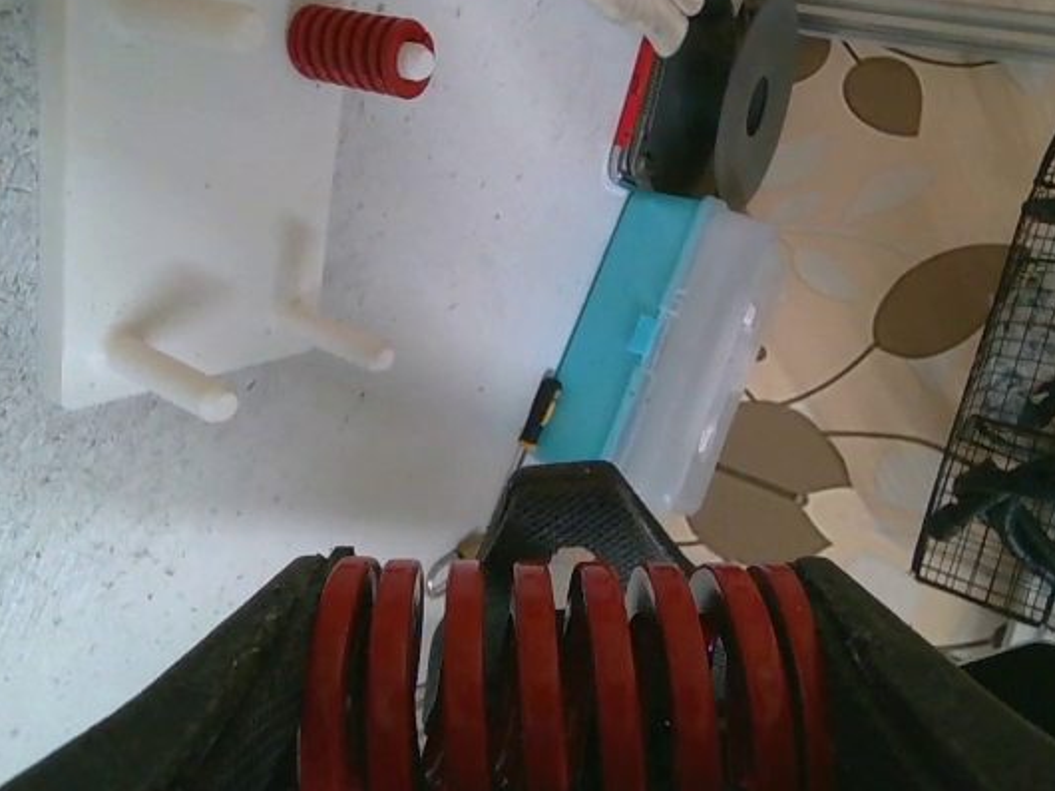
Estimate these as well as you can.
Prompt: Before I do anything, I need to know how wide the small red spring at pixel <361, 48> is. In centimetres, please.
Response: 2.9 centimetres.

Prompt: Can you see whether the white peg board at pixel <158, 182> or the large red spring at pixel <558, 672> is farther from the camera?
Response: The white peg board.

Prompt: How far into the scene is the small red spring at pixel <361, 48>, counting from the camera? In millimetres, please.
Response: 292 millimetres.

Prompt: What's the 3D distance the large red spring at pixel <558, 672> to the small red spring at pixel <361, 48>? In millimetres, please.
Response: 268 millimetres.

